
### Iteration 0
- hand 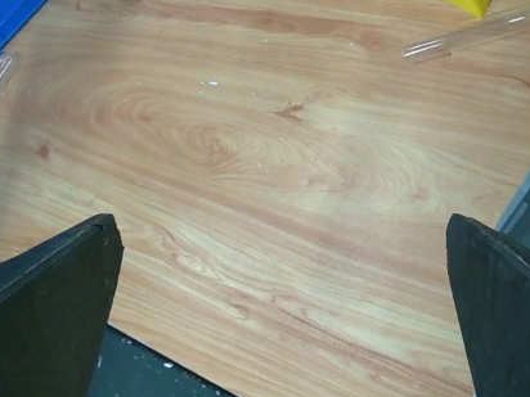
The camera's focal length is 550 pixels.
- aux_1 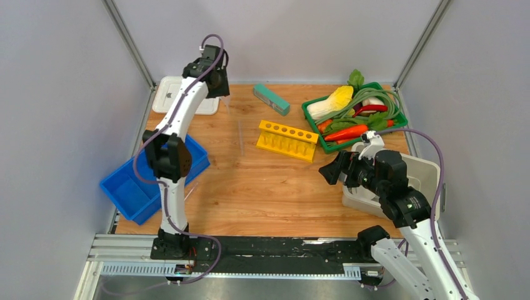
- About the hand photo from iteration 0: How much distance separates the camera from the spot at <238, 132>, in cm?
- Approximately 41.2 cm.
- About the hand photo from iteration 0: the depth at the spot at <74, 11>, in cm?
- Approximately 51.7 cm.

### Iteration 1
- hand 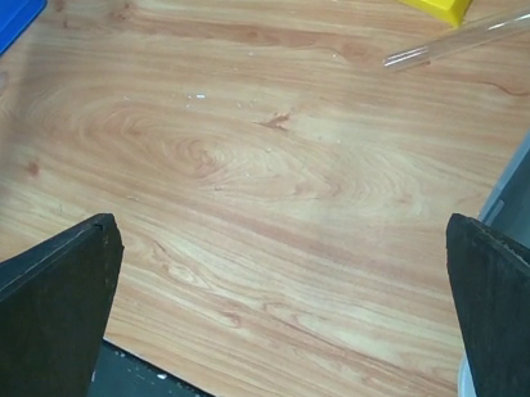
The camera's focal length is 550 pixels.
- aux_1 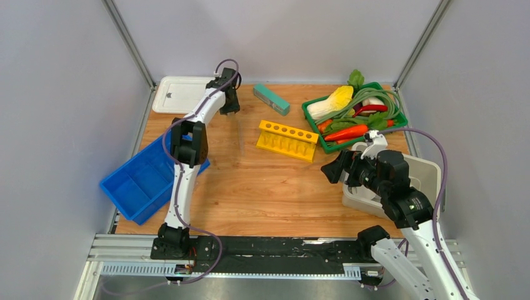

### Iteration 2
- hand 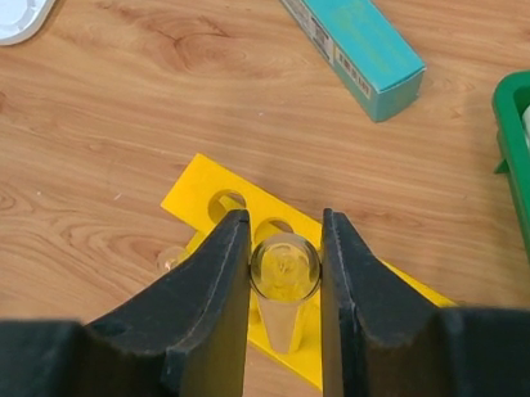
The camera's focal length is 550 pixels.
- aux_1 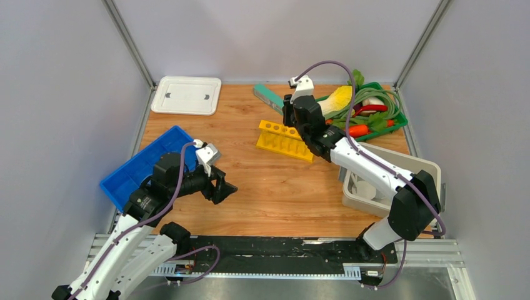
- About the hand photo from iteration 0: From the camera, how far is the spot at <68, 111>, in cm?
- 51.0 cm, roughly.
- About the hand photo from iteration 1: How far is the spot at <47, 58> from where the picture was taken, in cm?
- About 53.2 cm from the camera.
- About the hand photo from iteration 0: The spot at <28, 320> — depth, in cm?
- Roughly 10.1 cm.
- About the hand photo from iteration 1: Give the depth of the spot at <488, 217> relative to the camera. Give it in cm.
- The camera is 20.1 cm from the spot at <488, 217>.
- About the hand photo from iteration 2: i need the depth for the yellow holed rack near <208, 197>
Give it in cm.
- It's roughly 31.6 cm from the lens.
